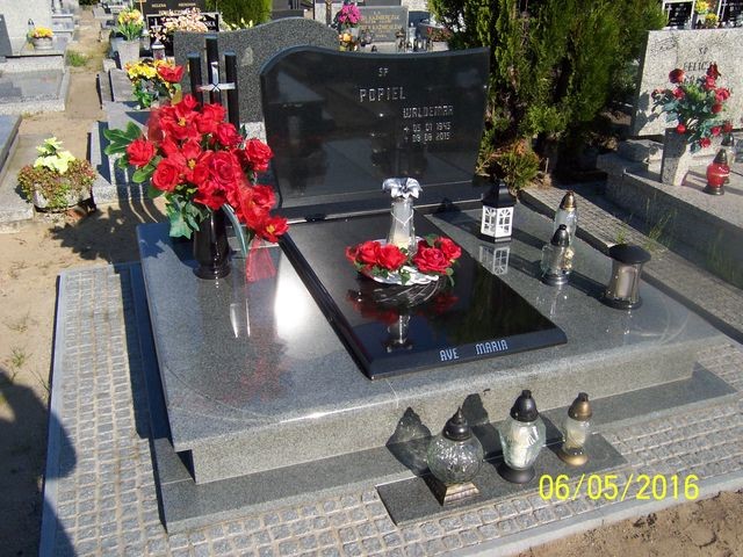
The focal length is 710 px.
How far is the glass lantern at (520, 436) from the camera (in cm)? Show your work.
Endpoints: (523, 390), (522, 483)
Actual size ≈ 27.6 cm
Size in the image = √((523 − 522)² + (483 − 390)²) = 93 px
Depth = focal length × actual size / size in the image = 710 × 27.6 / 93 = 210.7 cm
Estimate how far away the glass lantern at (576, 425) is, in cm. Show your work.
Endpoints: (580, 392), (573, 465)
Actual size ≈ 22.4 cm
Size in the image = √((580 − 573)² + (465 − 392)²) = 73 px
Depth = focal length × actual size / size in the image = 710 × 22.4 / 73 = 217.9 cm
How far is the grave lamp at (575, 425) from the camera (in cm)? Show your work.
Endpoints: (580, 392), (573, 465)
Actual size ≈ 22.4 cm
Size in the image = √((580 − 573)² + (465 − 392)²) = 73 px
Depth = focal length × actual size / size in the image = 710 × 22.4 / 73 = 217.9 cm
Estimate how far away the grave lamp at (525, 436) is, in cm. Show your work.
Endpoints: (523, 390), (522, 483)
Actual size ≈ 27.6 cm
Size in the image = √((523 − 522)² + (483 − 390)²) = 93 px
Depth = focal length × actual size / size in the image = 710 × 27.6 / 93 = 210.7 cm
